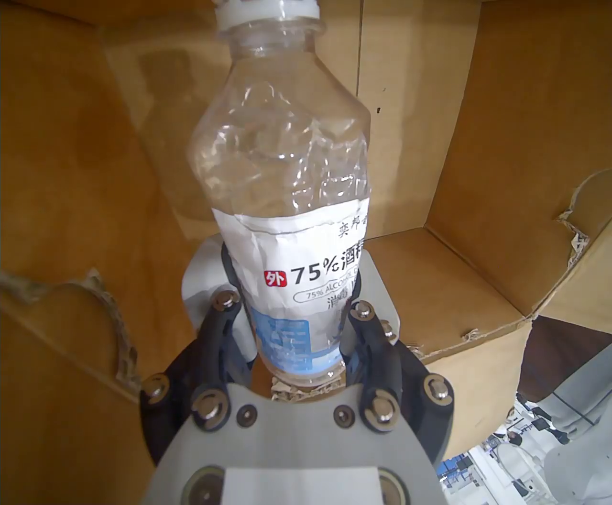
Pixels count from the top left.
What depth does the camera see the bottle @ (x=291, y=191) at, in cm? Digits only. 6.6
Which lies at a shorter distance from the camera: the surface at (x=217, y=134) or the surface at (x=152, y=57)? surface at (x=217, y=134)
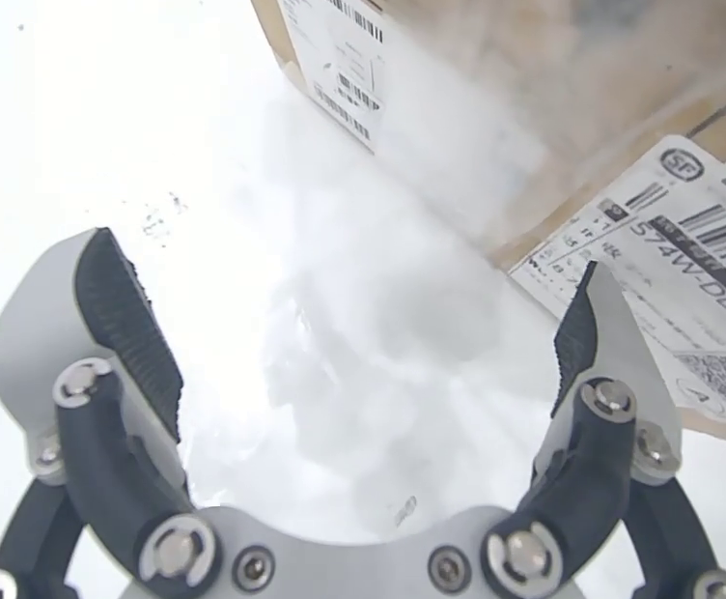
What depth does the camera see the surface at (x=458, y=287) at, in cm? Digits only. 20.2
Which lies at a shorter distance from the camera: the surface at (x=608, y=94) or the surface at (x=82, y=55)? surface at (x=608, y=94)
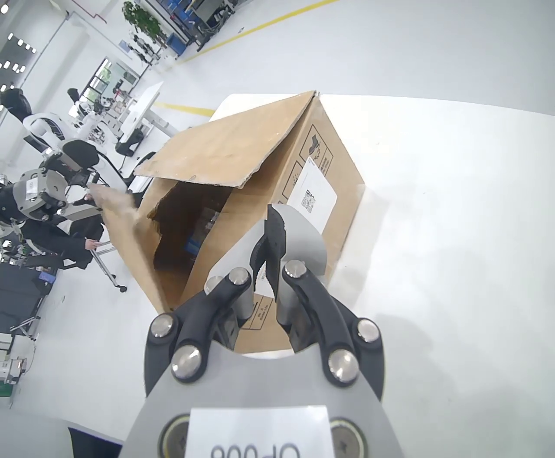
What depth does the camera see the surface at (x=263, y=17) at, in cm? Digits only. 265.9
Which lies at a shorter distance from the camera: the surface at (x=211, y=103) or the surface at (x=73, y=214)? surface at (x=73, y=214)
